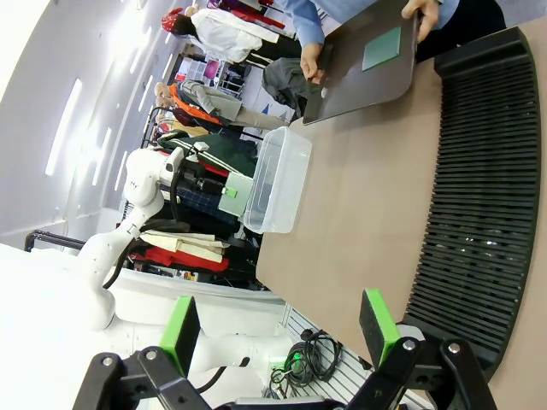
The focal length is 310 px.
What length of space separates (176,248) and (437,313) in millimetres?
1808

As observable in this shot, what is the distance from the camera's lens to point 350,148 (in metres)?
0.725

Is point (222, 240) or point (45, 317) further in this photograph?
point (222, 240)

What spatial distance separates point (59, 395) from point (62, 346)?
0.366 meters

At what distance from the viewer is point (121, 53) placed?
169.31 inches

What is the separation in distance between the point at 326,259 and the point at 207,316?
58.06 inches

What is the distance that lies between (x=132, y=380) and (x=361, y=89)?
2.147 ft

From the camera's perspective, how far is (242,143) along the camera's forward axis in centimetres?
214.2

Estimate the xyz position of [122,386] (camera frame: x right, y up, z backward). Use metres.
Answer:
(-0.058, -0.067, -0.094)

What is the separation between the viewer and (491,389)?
0.262 metres

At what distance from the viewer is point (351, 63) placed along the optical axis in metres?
0.670

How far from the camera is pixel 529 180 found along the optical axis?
283mm

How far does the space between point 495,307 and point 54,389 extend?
2.250 metres

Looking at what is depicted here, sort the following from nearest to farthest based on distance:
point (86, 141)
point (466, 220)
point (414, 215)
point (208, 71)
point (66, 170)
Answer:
point (466, 220) < point (414, 215) < point (66, 170) < point (86, 141) < point (208, 71)

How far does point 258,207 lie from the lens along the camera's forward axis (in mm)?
1024

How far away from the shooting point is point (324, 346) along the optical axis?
86.1 centimetres

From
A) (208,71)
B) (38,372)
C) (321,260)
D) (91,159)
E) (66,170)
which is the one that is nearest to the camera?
(321,260)

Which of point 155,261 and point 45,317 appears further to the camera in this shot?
point 155,261

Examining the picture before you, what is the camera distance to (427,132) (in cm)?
49.1

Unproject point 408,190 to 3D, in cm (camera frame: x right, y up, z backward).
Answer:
(24.1, 3.6, -51.3)

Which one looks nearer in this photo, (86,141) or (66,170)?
(66,170)

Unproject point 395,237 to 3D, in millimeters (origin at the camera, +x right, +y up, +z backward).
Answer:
(218, -49, -523)

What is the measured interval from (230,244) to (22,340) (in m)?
1.659
